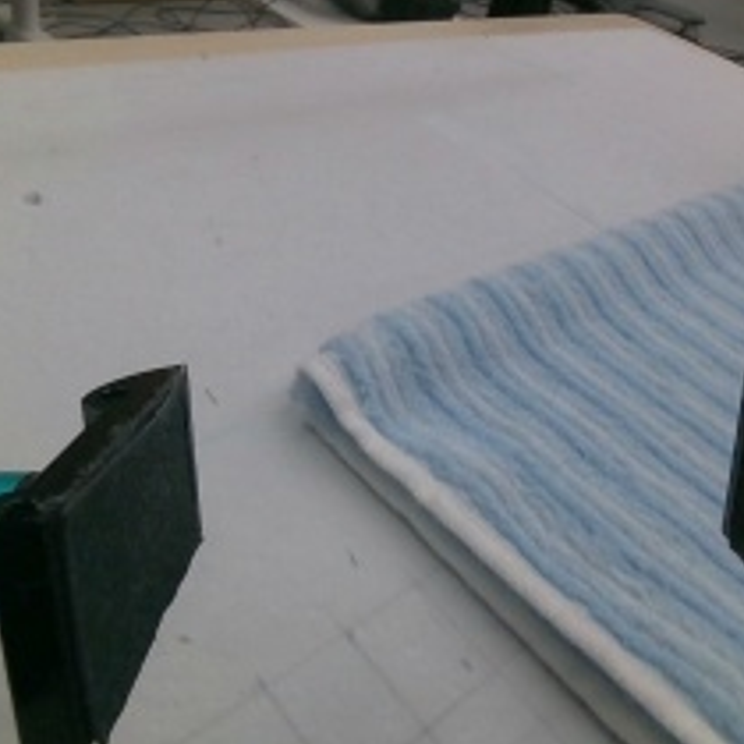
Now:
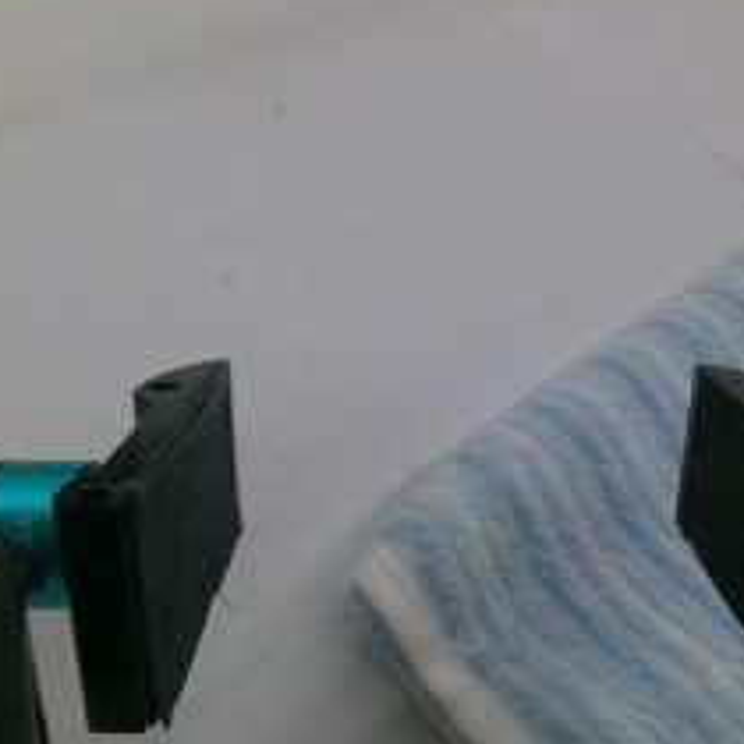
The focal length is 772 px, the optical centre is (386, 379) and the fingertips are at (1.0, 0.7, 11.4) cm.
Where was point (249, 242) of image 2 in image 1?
[232, 225]
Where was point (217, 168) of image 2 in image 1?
[211, 185]
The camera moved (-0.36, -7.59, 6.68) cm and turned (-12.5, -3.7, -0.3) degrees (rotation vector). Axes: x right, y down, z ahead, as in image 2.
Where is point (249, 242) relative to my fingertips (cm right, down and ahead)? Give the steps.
In image 1: (232, 225)
Lens distortion: small
Corrected for the turn = (232, 225) rotated by (12.5, 3.7, 0.3) degrees = (276, 41)
Shift in y = 41 - 242 = -201 px
Pixels from centre = 41 - 379 = -338 px
Depth = (focal length * move down - pixels from centre * move ahead) / shift = (772 * (-7.59) - (-338) * 6.68) / (-201) = (-5859.48 - (-2257.84)) / (-201) = -3601.64 / (-201) = 17.9 cm
Right of the camera = (x - centre x) * depth / focal length = (249 - 386) * 17.9 / 772 = -3.2 cm
Down from the camera = (y - centre y) * depth / focal length = (242 - 379) * 17.9 / 772 = -3.2 cm
Offset = (right, down, depth) - fingertips = (-3.2, -3.2, 17.9) - (1.0, 0.7, 11.4) = (-4.2, -3.9, 6.5) cm
Between the fingers? no
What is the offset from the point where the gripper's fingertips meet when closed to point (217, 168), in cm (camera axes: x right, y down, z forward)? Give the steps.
In image 1: (211, 185)
Lens distortion: small
Corrected for the turn = (211, 185) rotated by (12.5, 3.7, 0.3) degrees = (252, -5)
Shift in y = -5 - 168 = -173 px
Pixels from centre = -5 - 379 = -384 px
Depth = (focal length * move down - pixels from centre * move ahead) / shift = (772 * (-7.59) - (-384) * 6.68) / (-173) = (-5859.48 - (-2565.12)) / (-173) = -3294.36 / (-173) = 19.0 cm
Right of the camera = (x - centre x) * depth / focal length = (217 - 386) * 19.0 / 772 = -4.2 cm
Down from the camera = (y - centre y) * depth / focal length = (168 - 379) * 19.0 / 772 = -5.2 cm
Offset = (right, down, depth) - fingertips = (-4.2, -5.2, 19.0) - (1.0, 0.7, 11.4) = (-5.2, -5.9, 7.6) cm
Between the fingers? no
